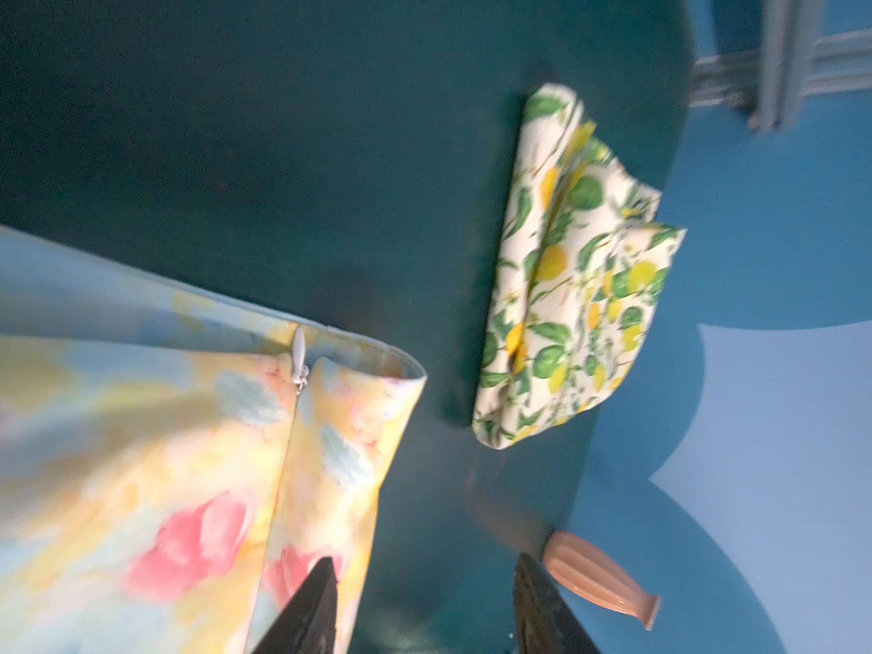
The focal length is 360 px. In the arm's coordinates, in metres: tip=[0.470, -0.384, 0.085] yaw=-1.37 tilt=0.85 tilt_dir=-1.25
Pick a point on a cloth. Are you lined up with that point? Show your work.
Cloth: pixel (587, 250)
Spot straight below the gripper: (319, 481)
Offset right in the image ≈ 0.163 m
Offset up in the image ≈ 0.058 m
Image right, in the arm's axes = (cos(yaw), sin(yaw)) = (cos(-1.37), sin(-1.37)) = (0.199, -0.980)
Image up, in the arm's axes = (-sin(yaw), cos(yaw)) = (0.980, 0.199)
Move = offset right × image right + offset up × image up = 0.163 × (0.199, -0.980) + 0.058 × (0.980, 0.199) = (0.089, -0.148) m
Goal = tip + move = (0.470, -0.384) + (0.089, -0.148) = (0.559, -0.532) m
Length of the move = √(0.089² + (-0.148)²) = 0.173 m
Lined up (within 0.02 m)? 0.173 ≥ 0.02, so no
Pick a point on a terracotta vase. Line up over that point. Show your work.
Terracotta vase: pixel (580, 566)
Spot straight below the gripper: (319, 481)
Offset right in the image ≈ 0.323 m
Offset up in the image ≈ -0.311 m
Image right, in the arm's axes = (cos(yaw), sin(yaw)) = (cos(-1.37), sin(-1.37)) = (0.199, -0.980)
Image up, in the arm's axes = (-sin(yaw), cos(yaw)) = (0.980, 0.199)
Move = offset right × image right + offset up × image up = 0.323 × (0.199, -0.980) + (-0.311) × (0.980, 0.199) = (-0.241, -0.378) m
Goal = tip + move = (0.470, -0.384) + (-0.241, -0.378) = (0.229, -0.762) m
Length of the move = √((-0.241)² + (-0.378)²) = 0.448 m
Lined up already (within 0.02 m)? 0.448 ≥ 0.02, so no
